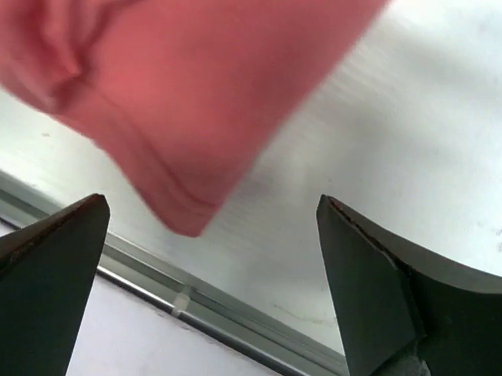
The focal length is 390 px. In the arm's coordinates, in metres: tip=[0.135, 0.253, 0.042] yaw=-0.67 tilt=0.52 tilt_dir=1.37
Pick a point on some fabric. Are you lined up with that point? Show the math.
Fabric: at (172, 37)
Where the gripper would land: (228, 179)
Offset right in the image ≈ -0.023 m
Offset up in the image ≈ 0.058 m
Image right, in the arm's axes = (cos(yaw), sin(yaw)) = (cos(-0.67), sin(-0.67)) = (0.784, -0.621)
Image up, in the arm's axes = (-sin(yaw), cos(yaw)) = (0.621, 0.784)
Move = offset right · image right + offset up · image up = -0.023 · (0.784, -0.621) + 0.058 · (0.621, 0.784) = (0.018, 0.060) m
Target = tip + move = (0.135, 0.253) + (0.018, 0.060) = (0.153, 0.313) m
Length of the move = √(0.018² + 0.060²) = 0.063 m
Lined up (within 0.02 m)? 0.063 ≥ 0.02, so no
